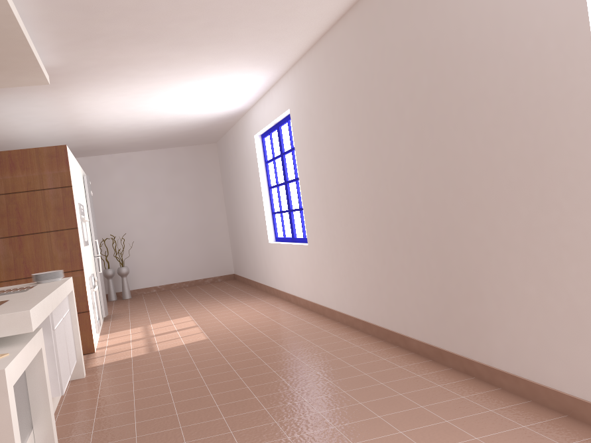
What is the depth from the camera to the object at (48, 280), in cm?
453.1
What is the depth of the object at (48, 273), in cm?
453.1
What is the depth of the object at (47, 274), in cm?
453.1
